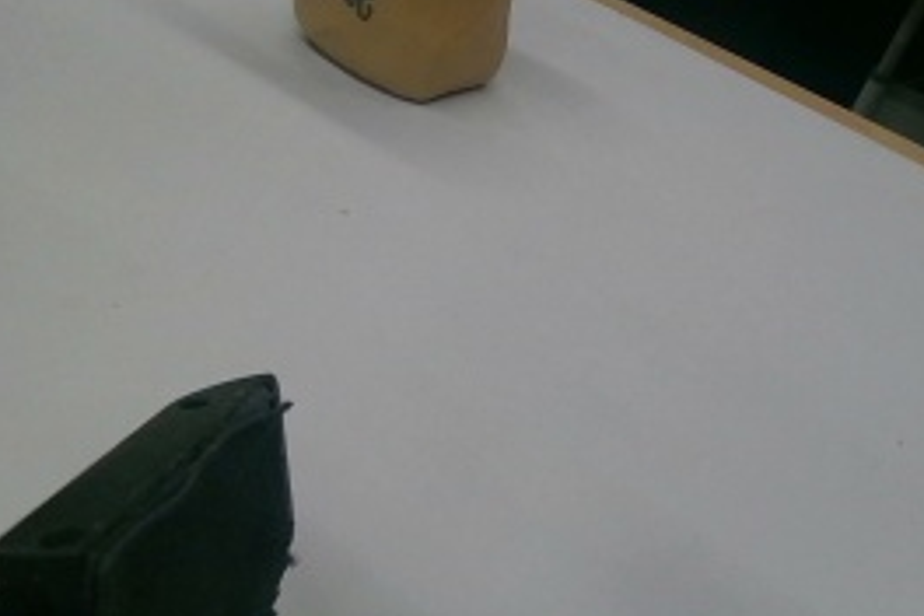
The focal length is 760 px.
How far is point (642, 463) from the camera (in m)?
0.185
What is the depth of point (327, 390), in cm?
17.6
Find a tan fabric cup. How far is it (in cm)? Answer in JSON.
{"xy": [414, 1], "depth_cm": 26.6}
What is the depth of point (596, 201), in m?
0.274
